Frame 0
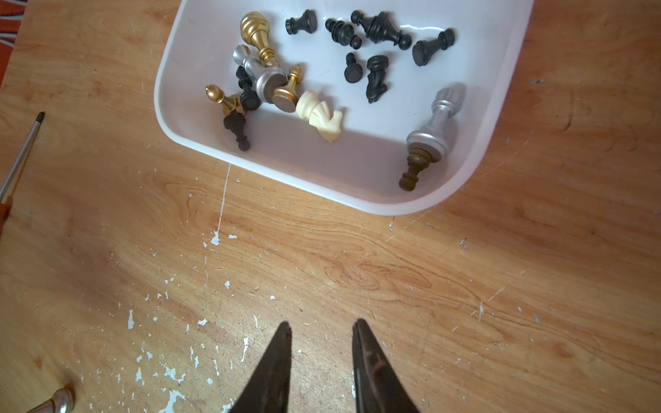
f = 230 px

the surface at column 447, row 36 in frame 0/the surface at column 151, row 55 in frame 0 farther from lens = surface at column 151, row 55 in frame 0
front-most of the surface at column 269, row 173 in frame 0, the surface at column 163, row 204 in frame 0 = surface at column 269, row 173 in frame 0
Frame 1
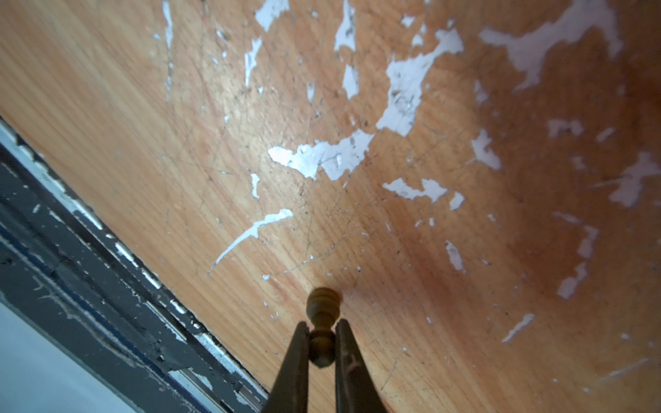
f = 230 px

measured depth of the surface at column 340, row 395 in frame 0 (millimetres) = 183
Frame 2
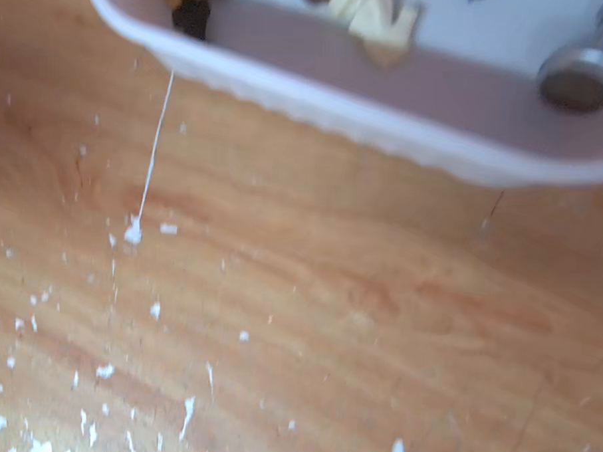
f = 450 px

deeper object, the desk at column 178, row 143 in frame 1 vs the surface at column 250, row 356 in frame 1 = surface at column 250, row 356 in frame 1
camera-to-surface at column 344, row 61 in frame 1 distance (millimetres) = 75
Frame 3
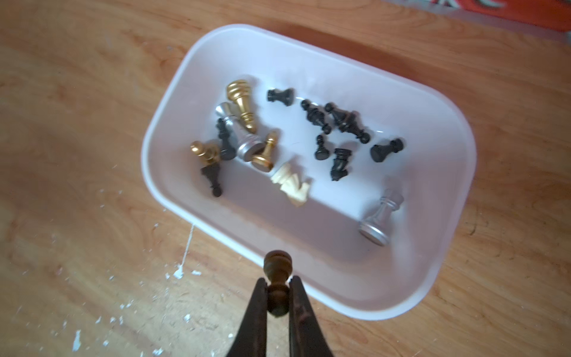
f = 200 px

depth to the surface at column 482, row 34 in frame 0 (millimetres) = 160
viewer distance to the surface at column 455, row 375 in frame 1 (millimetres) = 121
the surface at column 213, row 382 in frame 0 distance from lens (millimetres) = 219
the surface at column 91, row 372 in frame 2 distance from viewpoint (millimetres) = 231
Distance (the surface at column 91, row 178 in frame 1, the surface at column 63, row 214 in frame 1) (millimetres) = 39
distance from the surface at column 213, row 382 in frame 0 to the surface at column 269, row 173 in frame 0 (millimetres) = 204
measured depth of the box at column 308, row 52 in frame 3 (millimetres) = 170
